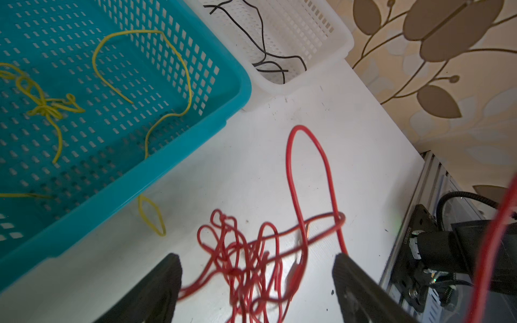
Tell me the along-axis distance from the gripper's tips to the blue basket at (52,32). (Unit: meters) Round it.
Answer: 0.22 m
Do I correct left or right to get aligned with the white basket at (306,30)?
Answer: Right
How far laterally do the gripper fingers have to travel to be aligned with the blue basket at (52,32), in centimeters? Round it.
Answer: Left by 26 cm
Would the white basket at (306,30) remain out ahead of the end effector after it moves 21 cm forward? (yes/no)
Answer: Yes
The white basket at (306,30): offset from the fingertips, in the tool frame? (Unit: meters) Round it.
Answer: Right by 0.10 m / up by 0.14 m / forward by 0.37 m
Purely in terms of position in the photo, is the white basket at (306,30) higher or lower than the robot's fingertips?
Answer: Higher
